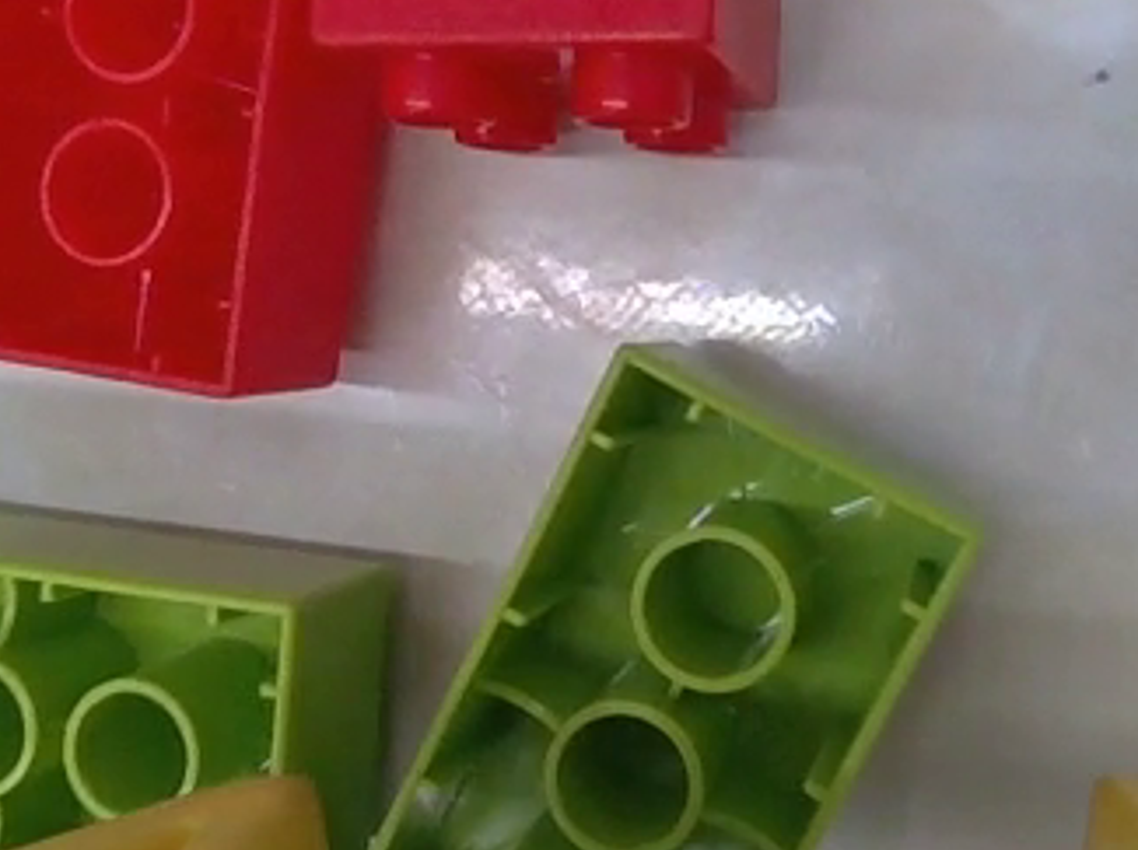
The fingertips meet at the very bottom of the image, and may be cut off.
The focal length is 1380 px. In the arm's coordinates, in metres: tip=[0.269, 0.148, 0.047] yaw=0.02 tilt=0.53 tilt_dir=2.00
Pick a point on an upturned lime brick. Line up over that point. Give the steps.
Upturned lime brick: at (663, 802)
Going straight down, the gripper lands at: (765, 754)
Error right in the image ≈ -0.009 m
Error up in the image ≈ -0.004 m
Image right, in the arm's axes = (cos(yaw), sin(yaw)) = (cos(0.02), sin(0.02)) = (1.000, 0.020)
Image up, in the arm's axes = (-sin(yaw), cos(yaw)) = (-0.020, 1.000)
Move = error right × image right + error up × image up = -0.009 × (1.000, 0.020) + (-0.004) × (-0.020, 1.000) = (-0.009, -0.004) m
Target = tip + move = (0.269, 0.148) + (-0.009, -0.004) = (0.260, 0.144) m
Length of the move = √((-0.009)² + (-0.004)²) = 0.010 m
Lined up before moving (within 0.02 m)? 0.010 < 0.02, so yes
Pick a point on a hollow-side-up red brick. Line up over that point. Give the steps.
Hollow-side-up red brick: at (138, 15)
Going straight down, the gripper lands at: (765, 754)
Error right in the image ≈ -0.054 m
Error up in the image ≈ 0.064 m
Image right, in the arm's axes = (cos(yaw), sin(yaw)) = (cos(0.02), sin(0.02)) = (1.000, 0.020)
Image up, in the arm's axes = (-sin(yaw), cos(yaw)) = (-0.020, 1.000)
Move = error right × image right + error up × image up = -0.054 × (1.000, 0.020) + 0.064 × (-0.020, 1.000) = (-0.055, 0.063) m
Target = tip + move = (0.269, 0.148) + (-0.055, 0.063) = (0.214, 0.211) m
Length of the move = √((-0.055)² + 0.063²) = 0.084 m
Lined up before moving (within 0.02 m)? 0.084 ≥ 0.02, so no
